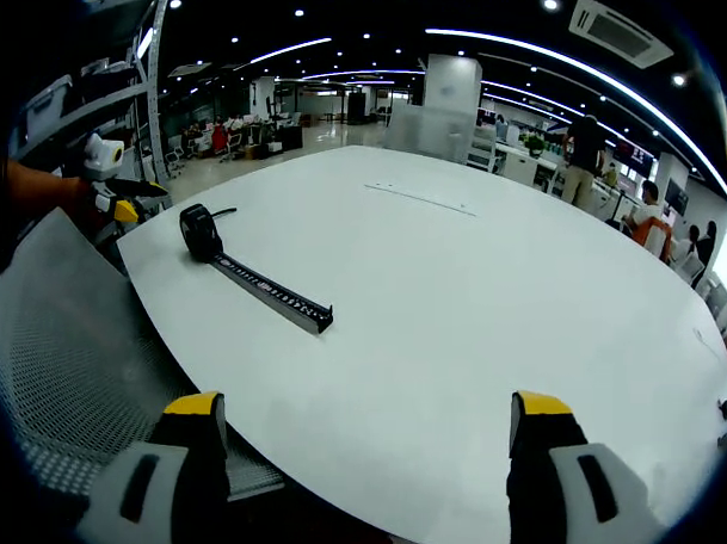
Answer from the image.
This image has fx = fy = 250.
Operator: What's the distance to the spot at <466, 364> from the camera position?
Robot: 23.6 centimeters
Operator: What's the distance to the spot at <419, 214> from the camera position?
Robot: 52.9 centimeters
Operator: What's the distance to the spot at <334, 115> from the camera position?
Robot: 533.8 centimeters
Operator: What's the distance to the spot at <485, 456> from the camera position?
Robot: 15.5 centimeters
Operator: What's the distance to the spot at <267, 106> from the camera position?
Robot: 465.4 centimeters
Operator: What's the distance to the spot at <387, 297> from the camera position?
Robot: 31.5 centimeters
